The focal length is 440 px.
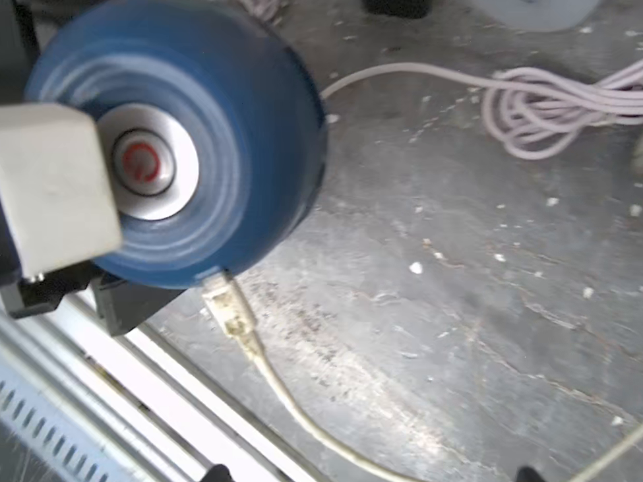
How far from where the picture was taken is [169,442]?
349 mm

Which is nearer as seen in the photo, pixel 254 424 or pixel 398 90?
pixel 398 90

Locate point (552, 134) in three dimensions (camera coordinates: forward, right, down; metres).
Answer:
(0.249, 0.140, -0.060)

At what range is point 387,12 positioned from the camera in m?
0.291

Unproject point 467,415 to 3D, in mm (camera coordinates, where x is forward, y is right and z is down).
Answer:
(292, 100, 110)

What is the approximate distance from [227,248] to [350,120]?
19.4cm

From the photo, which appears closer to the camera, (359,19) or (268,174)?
(268,174)

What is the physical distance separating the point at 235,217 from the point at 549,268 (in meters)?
0.226

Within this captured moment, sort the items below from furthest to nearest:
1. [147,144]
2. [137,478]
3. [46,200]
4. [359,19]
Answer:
[137,478] > [359,19] > [147,144] > [46,200]

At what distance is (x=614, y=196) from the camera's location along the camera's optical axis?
10.26 inches

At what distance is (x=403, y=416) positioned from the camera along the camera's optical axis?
0.304 m

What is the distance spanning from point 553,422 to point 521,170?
0.515 ft

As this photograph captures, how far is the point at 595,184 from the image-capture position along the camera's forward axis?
0.864ft

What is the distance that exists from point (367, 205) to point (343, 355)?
3.93 inches

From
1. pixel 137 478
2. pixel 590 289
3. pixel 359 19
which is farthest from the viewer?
pixel 137 478

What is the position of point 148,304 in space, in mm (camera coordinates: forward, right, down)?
(191, -68, 24)

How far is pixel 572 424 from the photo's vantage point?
10.79 inches

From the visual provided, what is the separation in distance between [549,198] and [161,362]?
0.979ft

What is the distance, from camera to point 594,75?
26.1 cm

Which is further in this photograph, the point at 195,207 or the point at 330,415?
the point at 330,415

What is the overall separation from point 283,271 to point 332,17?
6.63 inches

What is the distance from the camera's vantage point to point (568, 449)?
276 millimetres

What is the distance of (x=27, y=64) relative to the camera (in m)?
0.154
